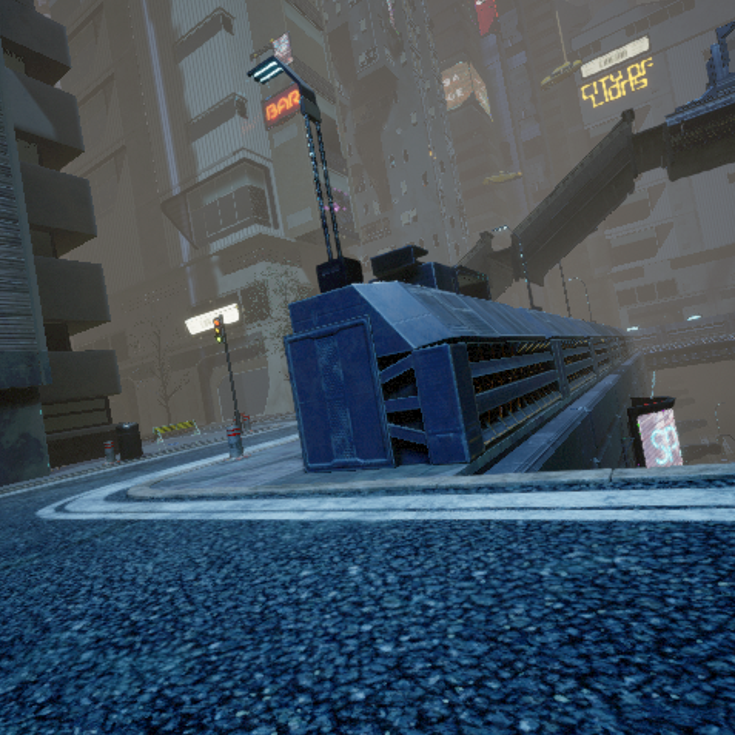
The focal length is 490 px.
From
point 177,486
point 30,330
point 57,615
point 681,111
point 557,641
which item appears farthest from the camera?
point 681,111

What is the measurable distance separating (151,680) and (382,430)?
366 cm

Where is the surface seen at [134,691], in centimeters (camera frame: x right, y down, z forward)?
(-81, 112, 164)

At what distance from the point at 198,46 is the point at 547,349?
37.1m

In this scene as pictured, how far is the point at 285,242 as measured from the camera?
114 feet

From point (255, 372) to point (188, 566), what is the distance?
103 ft

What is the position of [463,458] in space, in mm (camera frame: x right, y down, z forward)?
(904, 882, 4812)

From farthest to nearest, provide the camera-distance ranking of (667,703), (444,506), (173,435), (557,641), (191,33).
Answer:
(191,33)
(173,435)
(444,506)
(557,641)
(667,703)

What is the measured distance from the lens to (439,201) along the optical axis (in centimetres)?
4785

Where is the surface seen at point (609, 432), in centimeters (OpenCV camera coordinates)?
(566, 154, 1198)

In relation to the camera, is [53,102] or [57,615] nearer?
[57,615]

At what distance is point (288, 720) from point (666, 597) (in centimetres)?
134

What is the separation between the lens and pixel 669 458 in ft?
121

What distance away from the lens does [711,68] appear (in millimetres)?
19863

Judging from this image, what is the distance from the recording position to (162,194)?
36.9m

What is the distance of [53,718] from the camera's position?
5.06 ft

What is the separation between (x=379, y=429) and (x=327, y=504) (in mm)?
1391

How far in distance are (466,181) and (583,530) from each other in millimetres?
78046

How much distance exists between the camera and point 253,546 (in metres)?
3.15

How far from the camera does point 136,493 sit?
20.2 feet

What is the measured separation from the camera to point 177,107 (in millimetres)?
35627

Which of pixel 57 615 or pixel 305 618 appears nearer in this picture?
pixel 305 618

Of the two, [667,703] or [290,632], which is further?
[290,632]
